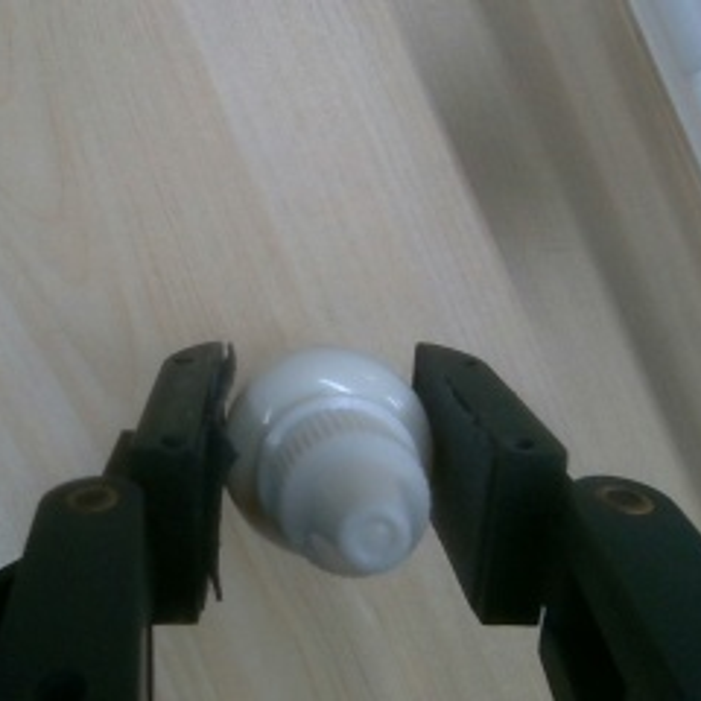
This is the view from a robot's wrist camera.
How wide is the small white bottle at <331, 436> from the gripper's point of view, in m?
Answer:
Approx. 0.026 m.
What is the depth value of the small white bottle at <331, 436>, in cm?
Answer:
Approx. 7.8 cm.
